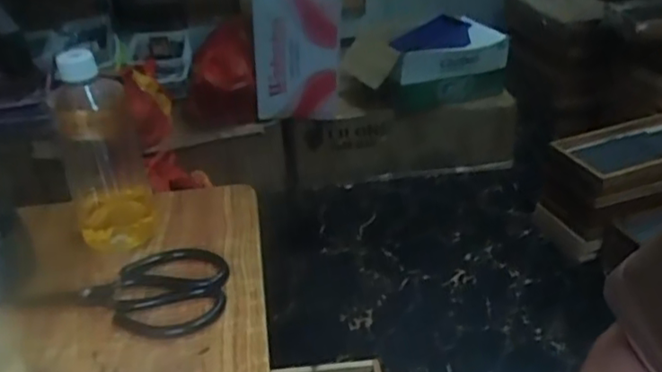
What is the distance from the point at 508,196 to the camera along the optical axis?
1969 millimetres

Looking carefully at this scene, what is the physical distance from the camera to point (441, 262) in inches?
67.59

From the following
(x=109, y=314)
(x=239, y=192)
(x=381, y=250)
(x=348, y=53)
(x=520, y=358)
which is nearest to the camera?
(x=109, y=314)

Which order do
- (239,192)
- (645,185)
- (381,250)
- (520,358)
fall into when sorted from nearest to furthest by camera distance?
(239,192)
(520,358)
(645,185)
(381,250)

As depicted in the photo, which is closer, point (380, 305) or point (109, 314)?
point (109, 314)

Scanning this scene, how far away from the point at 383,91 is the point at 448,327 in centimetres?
70.9

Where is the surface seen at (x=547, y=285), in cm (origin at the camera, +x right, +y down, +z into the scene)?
(56.2, 25.8, 162.6)

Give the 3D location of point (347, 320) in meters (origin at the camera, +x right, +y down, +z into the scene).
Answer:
(0.040, 0.334, 1.561)

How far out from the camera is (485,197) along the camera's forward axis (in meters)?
1.97

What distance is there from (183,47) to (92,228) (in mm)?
1765

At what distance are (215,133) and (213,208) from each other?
1.18 metres

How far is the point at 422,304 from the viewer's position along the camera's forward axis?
1.59 meters

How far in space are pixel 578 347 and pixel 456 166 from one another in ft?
2.61

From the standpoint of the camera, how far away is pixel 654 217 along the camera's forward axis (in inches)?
66.63

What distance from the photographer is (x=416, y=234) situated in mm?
1834

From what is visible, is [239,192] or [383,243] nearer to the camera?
[239,192]

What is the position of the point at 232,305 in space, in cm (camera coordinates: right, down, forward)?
(-8.2, 9.9, 52.4)

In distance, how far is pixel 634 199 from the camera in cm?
156.5

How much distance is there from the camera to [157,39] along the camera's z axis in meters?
2.20

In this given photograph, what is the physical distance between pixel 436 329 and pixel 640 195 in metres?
0.62

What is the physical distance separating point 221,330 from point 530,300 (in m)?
1.24

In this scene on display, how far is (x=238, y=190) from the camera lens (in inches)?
26.52
